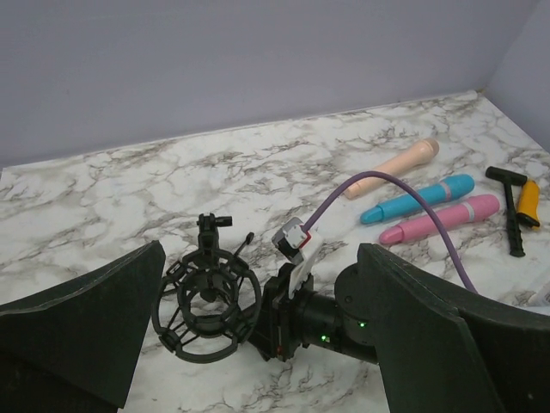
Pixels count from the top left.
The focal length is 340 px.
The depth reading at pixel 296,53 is sixty-four centimetres.
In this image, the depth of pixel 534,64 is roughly seventy-eight centimetres.
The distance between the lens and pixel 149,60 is fifty-six centimetres.
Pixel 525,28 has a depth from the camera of seventy-eight centimetres.
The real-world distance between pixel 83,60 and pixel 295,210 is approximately forty-two centimetres.
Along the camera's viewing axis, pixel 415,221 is fifty-seven centimetres out.
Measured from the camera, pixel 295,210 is sixty centimetres away.
